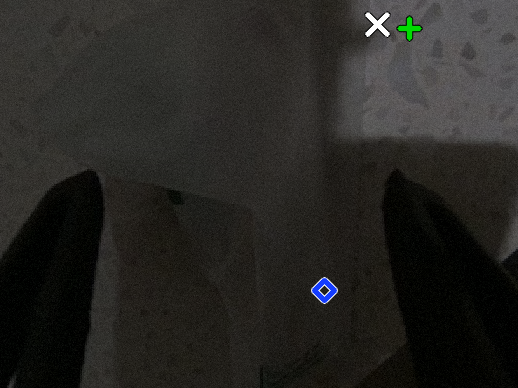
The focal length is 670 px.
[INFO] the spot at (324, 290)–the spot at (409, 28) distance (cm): 5.2
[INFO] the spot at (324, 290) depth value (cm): 13.5
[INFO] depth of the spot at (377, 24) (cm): 12.6
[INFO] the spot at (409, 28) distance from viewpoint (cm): 12.7
